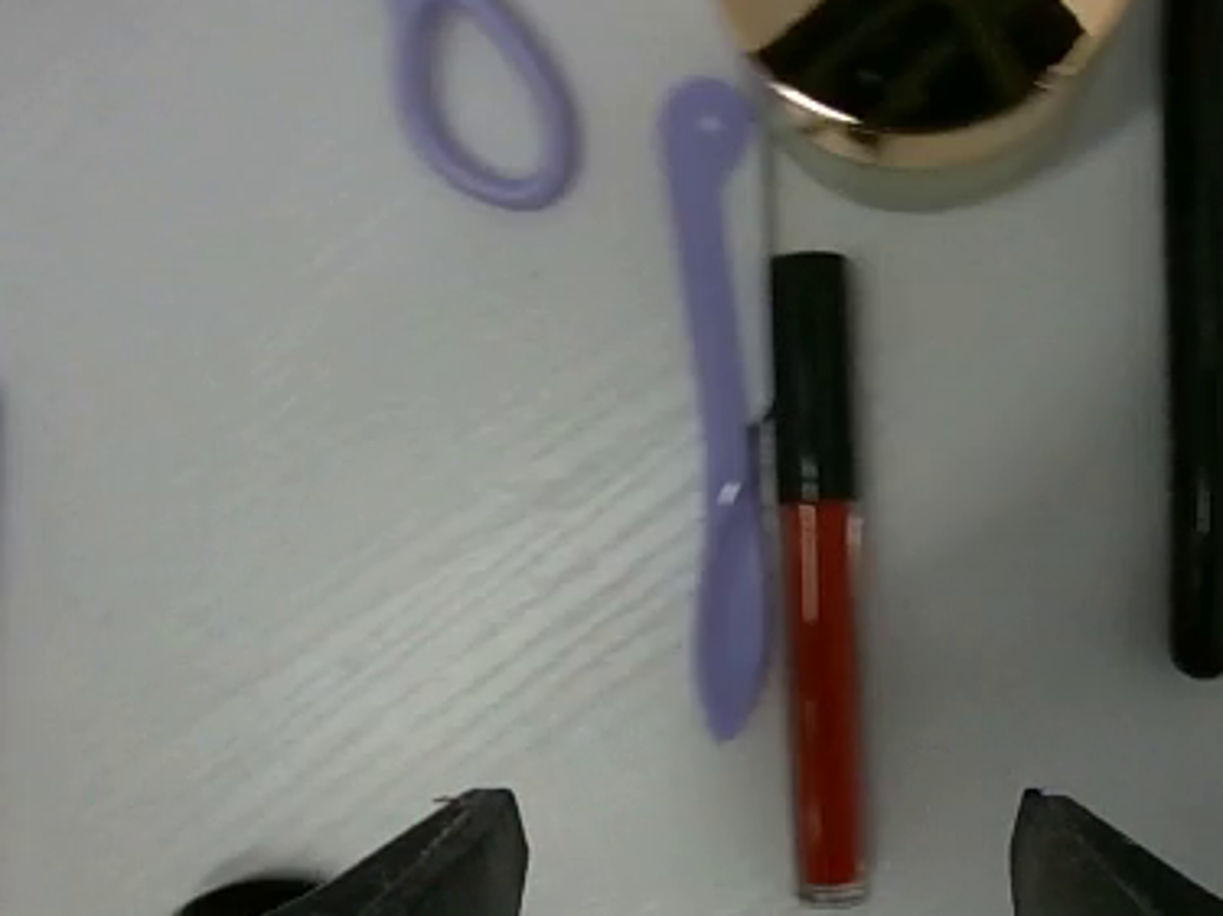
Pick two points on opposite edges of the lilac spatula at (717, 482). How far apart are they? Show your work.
True span ≈ 10.6 cm
Endpoints: (706, 79), (724, 737)
Span in the image = √((724 − 706)² + (737 − 79)²) = 658 px
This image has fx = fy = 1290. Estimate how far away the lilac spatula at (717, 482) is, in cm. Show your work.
Distance from the camera = focal length × true span ÷ span in the image = 1290 × 10.6 ÷ 658 = 20.8 cm
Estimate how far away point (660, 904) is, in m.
0.22
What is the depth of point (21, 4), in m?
0.21
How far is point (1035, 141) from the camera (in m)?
0.18
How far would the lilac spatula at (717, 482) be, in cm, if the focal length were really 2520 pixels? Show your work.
Distance from the camera = focal length × true span ÷ span in the image = 2520 × 10.6 ÷ 658 = 40.6 cm
